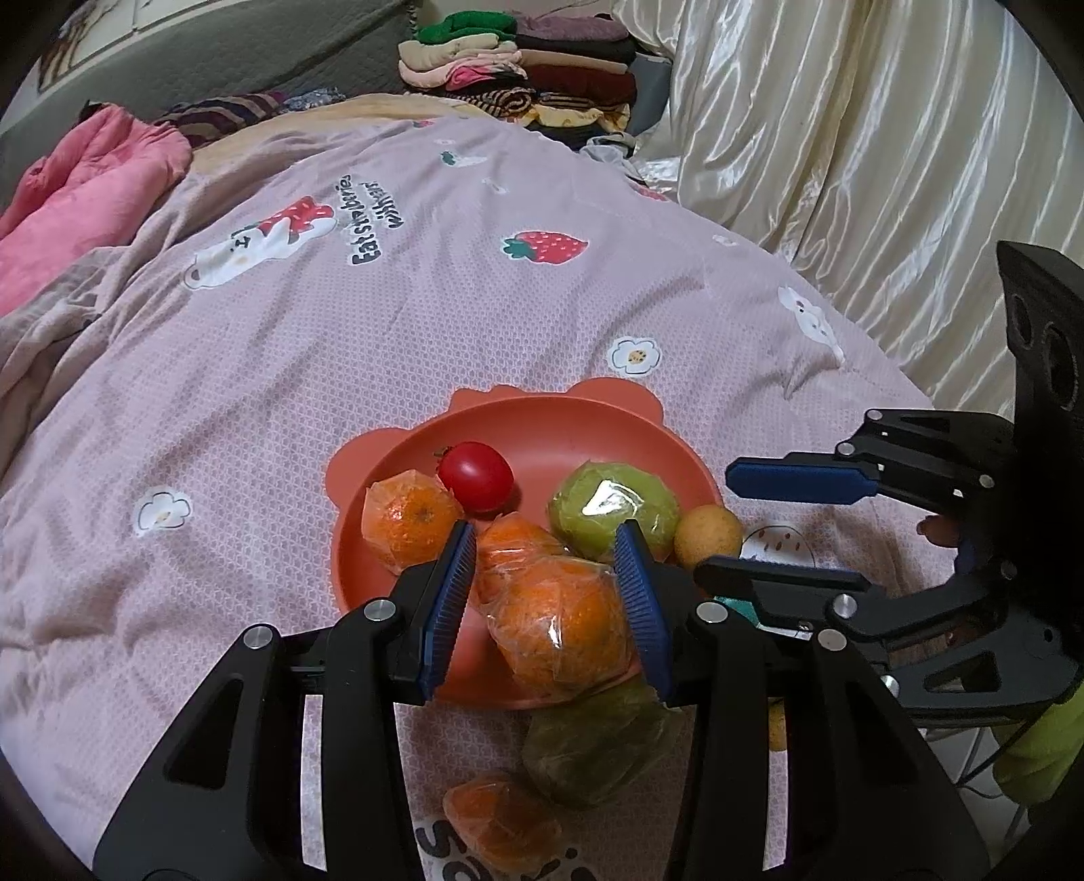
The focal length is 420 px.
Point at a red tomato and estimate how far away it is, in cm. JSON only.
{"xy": [472, 469], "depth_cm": 17.1}
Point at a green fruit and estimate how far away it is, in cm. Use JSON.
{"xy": [596, 497], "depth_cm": 14.6}
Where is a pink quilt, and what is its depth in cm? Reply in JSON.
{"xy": [314, 295], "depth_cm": 24.0}
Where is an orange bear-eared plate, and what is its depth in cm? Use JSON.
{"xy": [603, 420], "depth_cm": 19.6}
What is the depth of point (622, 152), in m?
1.246
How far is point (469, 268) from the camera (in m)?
0.282
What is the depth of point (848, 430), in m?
0.249
